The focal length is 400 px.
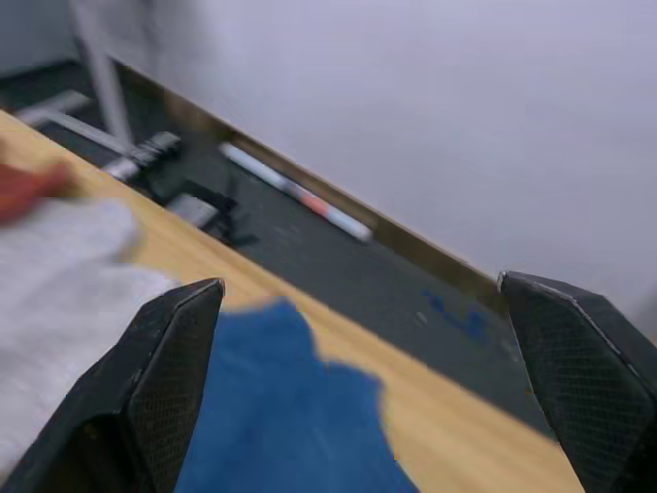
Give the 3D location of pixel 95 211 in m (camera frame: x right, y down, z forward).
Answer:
(-0.171, -0.024, 0.292)

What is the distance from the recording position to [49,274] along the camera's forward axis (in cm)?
25.0

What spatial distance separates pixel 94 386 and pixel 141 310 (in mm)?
19

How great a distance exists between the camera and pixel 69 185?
1.026ft

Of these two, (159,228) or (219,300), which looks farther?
(159,228)

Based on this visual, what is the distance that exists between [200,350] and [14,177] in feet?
0.994

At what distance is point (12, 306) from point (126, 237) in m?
0.079

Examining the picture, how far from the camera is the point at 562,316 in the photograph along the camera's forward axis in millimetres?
78

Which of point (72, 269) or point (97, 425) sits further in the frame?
point (72, 269)

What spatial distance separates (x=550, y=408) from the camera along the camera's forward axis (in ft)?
0.268

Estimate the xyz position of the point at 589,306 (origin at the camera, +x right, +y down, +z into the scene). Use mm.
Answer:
(48, 12, 73)

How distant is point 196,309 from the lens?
8.5 cm

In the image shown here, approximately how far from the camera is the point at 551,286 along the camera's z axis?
86 millimetres

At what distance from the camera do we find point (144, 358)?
0.065 m

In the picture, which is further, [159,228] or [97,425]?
[159,228]

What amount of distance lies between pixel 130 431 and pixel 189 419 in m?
0.021

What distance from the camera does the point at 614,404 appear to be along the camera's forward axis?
0.064m
